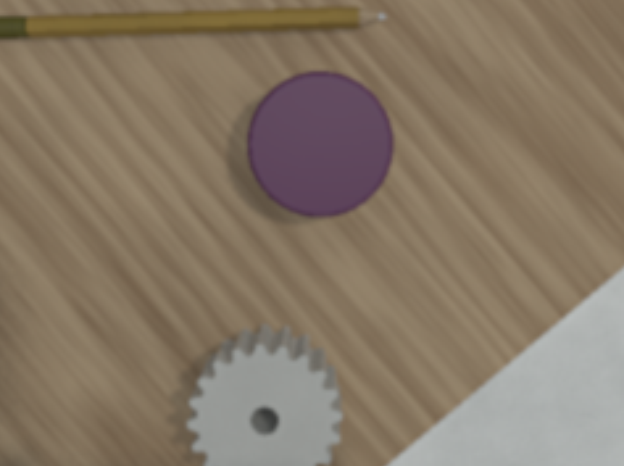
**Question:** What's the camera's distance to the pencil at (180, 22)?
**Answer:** 23.1 centimetres

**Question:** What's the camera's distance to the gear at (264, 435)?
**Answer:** 23.1 centimetres

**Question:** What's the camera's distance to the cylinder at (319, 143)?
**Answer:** 22.1 centimetres

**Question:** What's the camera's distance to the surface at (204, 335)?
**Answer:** 25.1 centimetres

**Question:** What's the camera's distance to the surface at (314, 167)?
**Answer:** 22.2 centimetres

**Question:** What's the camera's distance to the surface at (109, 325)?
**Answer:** 25.1 centimetres

